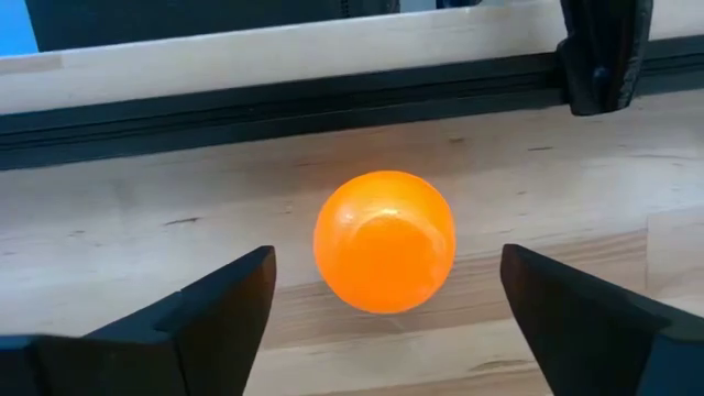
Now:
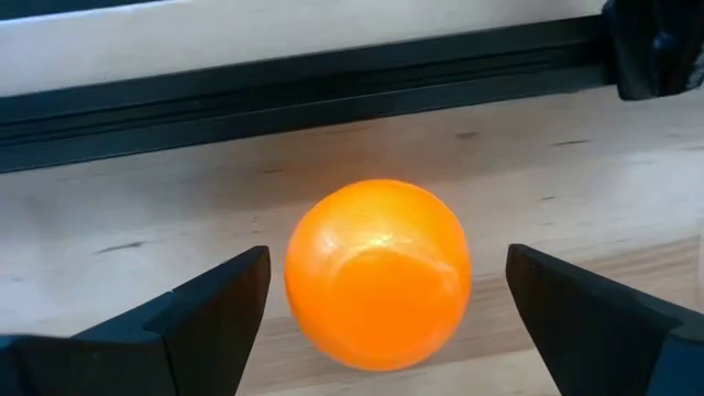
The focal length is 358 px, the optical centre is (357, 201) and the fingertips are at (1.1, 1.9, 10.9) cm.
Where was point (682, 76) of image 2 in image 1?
[614, 99]
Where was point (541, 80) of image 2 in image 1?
[512, 99]
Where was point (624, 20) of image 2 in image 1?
[572, 56]
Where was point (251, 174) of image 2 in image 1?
[288, 166]
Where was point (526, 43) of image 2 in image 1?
[500, 71]
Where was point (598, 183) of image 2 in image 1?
[563, 182]
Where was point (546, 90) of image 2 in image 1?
[516, 106]
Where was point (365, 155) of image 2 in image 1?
[377, 153]
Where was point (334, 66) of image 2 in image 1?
[355, 85]
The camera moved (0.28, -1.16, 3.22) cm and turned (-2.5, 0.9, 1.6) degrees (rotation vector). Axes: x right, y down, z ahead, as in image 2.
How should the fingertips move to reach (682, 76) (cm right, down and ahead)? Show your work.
In image 1: (614, 99)
Lens distortion: small
With the camera's turn undone = (614, 99) rotated by (2.5, -0.9, -1.6) degrees = (606, 76)
Shift in x = 606 - 682 = -76 px
Pixels from centre = 606 - 357 = 249 px
Depth = (focal length × move right - pixels from centre × move ahead) / shift = (358 × 0.28 - 249 × 3.22) / (-76) = (100.24 - 801.78) / (-76) = -701.54 / (-76) = 9.2 cm
Right of the camera = (x - centre x) × depth / focal length = (682 - 357) × 9.2 / 358 = 8.4 cm
Down from the camera = (y - centre y) × depth / focal length = (76 - 201) × 9.2 / 358 = -3.2 cm
Offset = (right, down, depth) - fingertips = (8.4, -3.2, 9.2) - (1.1, 1.9, 10.9) = (7.3, -5.1, -1.7) cm
Between the fingers? no
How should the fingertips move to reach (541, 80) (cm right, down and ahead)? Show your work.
In image 1: (512, 99)
Lens distortion: small
With the camera's turn undone = (512, 99) rotated by (2.5, -0.9, -1.6) degrees = (504, 78)
Shift in x = 504 - 541 = -37 px
Pixels from centre = 504 - 357 = 147 px
Depth = (focal length × move right - pixels from centre × move ahead) / shift = (358 × 0.28 - 147 × 3.22) / (-37) = (100.24 - 473.34) / (-37) = -373.1 / (-37) = 10.1 cm
Right of the camera = (x - centre x) × depth / focal length = (541 - 357) × 10.1 / 358 = 5.2 cm
Down from the camera = (y - centre y) × depth / focal length = (80 - 201) × 10.1 / 358 = -3.4 cm
Offset = (right, down, depth) - fingertips = (5.2, -3.4, 10.1) - (1.1, 1.9, 10.9) = (4.1, -5.3, -0.8) cm
Between the fingers? no
